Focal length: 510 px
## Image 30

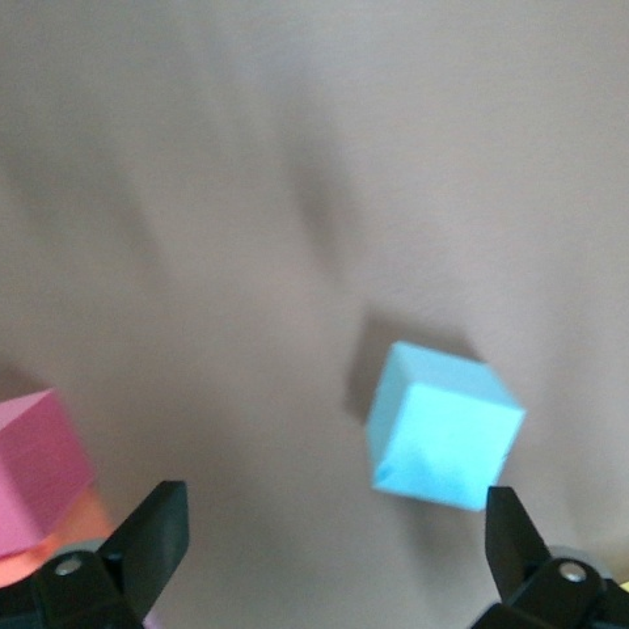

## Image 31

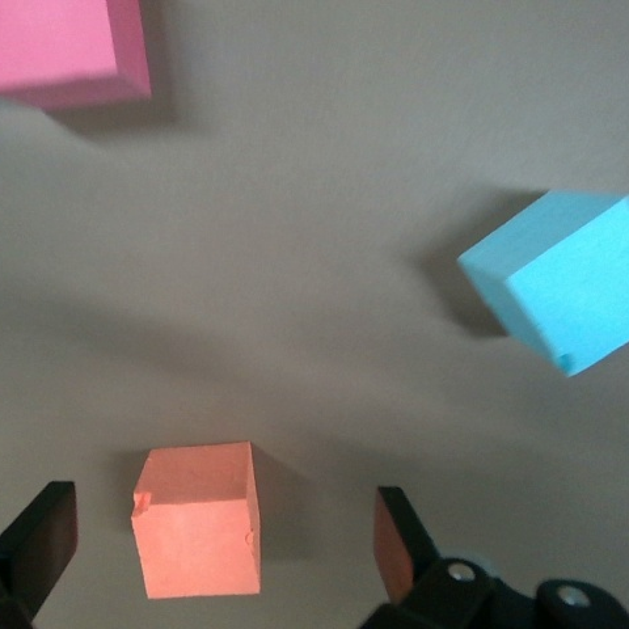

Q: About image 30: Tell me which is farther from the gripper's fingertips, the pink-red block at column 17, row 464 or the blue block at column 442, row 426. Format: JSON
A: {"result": "pink-red block"}
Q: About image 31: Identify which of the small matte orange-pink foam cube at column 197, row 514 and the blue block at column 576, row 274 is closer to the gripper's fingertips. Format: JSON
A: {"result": "small matte orange-pink foam cube"}
